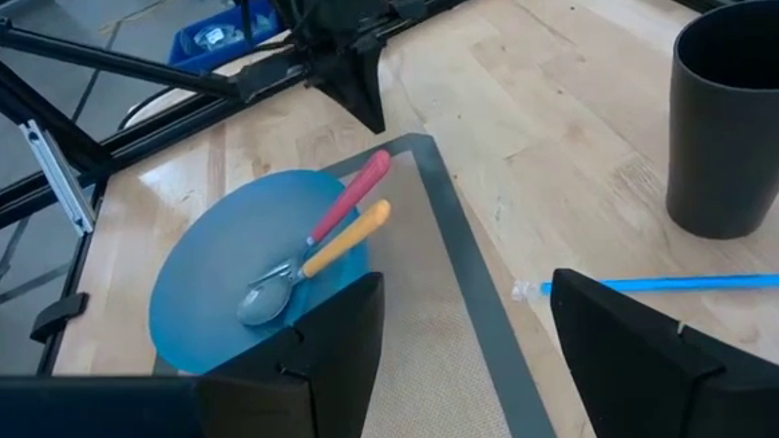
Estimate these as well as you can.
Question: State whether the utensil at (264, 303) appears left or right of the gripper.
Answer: Easy: left.

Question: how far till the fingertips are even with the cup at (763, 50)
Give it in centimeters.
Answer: Around 16.2 cm forward.

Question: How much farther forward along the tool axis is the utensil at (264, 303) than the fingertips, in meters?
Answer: 0.209 m.

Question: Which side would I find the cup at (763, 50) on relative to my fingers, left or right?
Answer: I'm going with right.

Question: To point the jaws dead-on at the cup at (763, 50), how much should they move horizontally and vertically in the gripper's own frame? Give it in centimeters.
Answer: It's 17.9 cm right and 5.7 cm up.

